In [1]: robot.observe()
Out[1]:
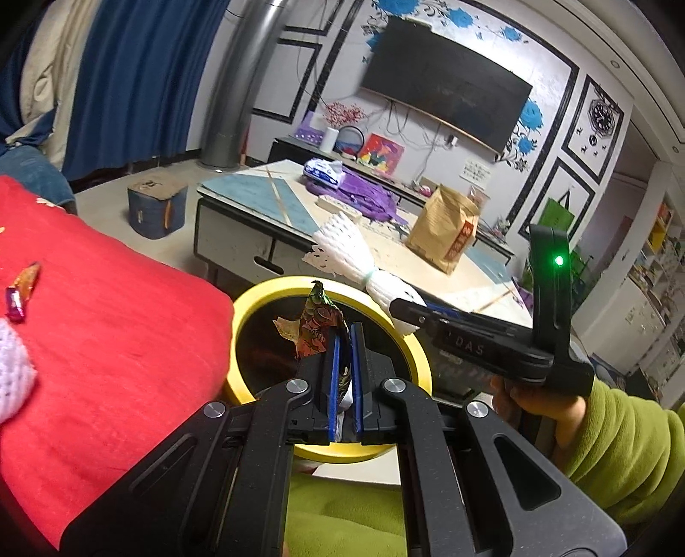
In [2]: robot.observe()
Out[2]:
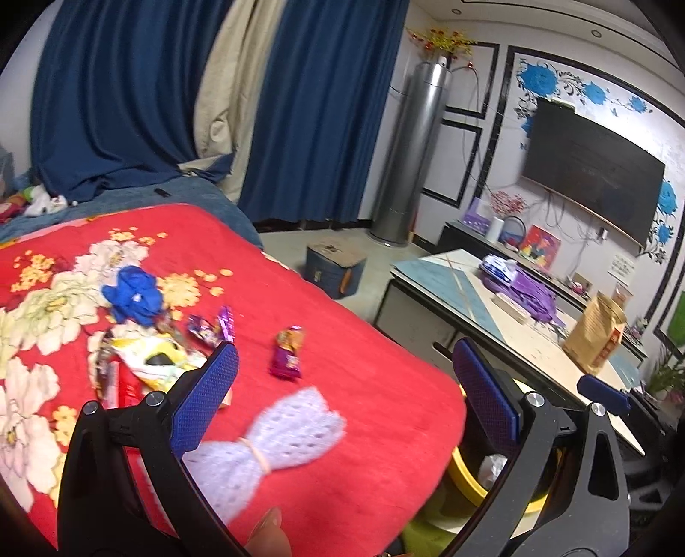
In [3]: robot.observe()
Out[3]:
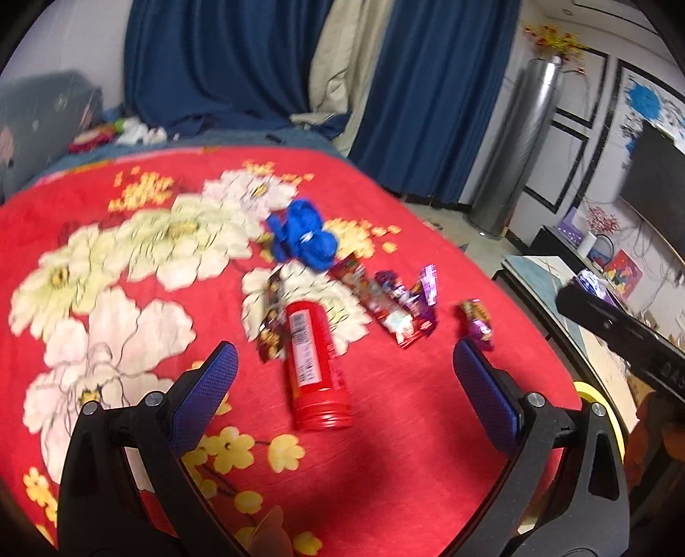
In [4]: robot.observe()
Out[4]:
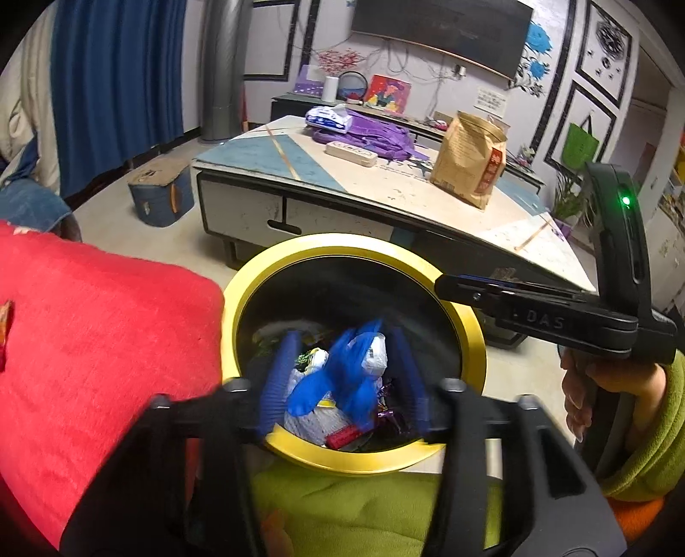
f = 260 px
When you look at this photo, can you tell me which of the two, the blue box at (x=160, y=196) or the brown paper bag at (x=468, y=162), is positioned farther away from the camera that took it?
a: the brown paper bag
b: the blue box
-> b
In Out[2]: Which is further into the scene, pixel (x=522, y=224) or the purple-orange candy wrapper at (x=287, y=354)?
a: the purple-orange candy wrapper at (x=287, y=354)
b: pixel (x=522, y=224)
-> b
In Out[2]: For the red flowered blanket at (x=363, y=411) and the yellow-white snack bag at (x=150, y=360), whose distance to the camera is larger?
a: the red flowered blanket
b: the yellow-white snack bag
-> a
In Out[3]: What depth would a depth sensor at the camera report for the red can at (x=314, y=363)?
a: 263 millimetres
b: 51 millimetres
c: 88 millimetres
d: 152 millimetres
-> d
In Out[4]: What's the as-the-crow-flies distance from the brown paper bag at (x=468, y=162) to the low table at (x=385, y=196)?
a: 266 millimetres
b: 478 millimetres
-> a
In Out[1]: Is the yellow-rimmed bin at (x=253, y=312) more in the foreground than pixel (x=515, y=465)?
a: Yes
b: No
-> b
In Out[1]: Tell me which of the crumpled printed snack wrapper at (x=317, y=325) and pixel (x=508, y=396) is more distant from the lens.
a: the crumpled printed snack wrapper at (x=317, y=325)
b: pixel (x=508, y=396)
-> b
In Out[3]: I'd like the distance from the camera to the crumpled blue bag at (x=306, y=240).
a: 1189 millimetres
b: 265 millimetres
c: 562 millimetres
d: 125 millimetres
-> b
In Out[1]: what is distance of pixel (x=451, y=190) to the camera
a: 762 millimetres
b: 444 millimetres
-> a
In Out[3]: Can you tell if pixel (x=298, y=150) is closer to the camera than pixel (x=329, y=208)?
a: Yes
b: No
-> b
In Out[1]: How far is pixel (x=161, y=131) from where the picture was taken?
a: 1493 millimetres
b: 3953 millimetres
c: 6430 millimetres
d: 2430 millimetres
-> a
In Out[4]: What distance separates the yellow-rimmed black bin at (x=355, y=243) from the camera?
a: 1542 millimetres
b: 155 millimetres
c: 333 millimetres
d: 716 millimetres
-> c
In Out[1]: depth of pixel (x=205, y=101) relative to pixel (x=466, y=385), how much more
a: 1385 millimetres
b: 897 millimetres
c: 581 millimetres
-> b
